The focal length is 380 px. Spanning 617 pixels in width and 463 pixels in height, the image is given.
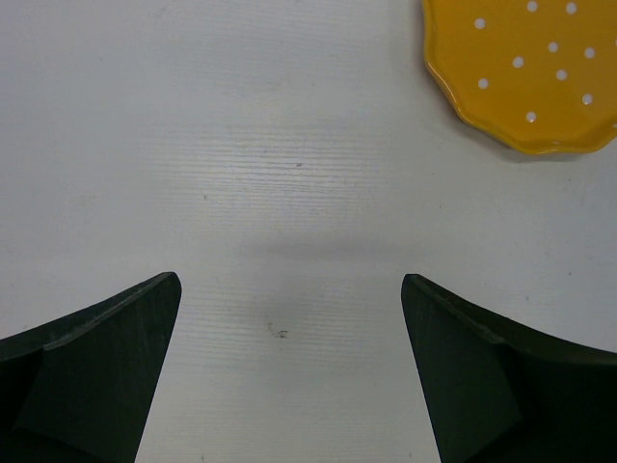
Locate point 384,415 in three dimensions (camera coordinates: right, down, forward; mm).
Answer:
(63, 140, 295)

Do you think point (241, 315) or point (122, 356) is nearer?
point (122, 356)

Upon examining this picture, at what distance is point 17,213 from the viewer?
0.918ft

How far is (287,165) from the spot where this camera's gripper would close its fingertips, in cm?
15.2

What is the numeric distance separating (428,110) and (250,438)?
288mm

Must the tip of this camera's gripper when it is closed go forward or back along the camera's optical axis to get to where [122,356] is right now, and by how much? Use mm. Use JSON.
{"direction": "back", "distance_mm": 45}

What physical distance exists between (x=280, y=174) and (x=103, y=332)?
20.5 centimetres

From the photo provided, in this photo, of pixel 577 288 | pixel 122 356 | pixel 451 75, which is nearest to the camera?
pixel 122 356

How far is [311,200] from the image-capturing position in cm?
28.5

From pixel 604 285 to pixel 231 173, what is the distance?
0.999 feet

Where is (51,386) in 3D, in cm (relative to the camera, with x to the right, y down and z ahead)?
(-5.1, 3.0, 7.5)

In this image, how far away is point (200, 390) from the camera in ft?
0.952

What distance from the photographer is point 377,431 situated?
0.295 m

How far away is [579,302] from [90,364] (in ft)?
1.112

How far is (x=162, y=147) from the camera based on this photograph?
0.918 ft

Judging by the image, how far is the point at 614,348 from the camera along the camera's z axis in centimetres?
29.7

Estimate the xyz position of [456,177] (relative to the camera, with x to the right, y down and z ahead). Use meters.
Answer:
(0.116, -0.046, 0.287)

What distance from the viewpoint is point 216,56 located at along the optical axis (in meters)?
0.278

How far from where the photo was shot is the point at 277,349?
0.290 meters

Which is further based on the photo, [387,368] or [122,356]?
[387,368]

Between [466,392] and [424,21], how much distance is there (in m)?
0.279

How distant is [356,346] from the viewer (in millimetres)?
291

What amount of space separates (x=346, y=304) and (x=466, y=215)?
0.375ft

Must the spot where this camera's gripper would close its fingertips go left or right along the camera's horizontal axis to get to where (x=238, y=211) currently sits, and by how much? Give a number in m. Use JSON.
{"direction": "left", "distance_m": 0.044}

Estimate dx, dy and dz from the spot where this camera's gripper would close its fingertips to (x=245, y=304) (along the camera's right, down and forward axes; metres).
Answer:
(-0.039, 0.034, 0.138)

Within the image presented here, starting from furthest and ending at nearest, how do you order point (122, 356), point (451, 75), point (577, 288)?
point (577, 288)
point (451, 75)
point (122, 356)

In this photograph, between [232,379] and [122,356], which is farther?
[232,379]
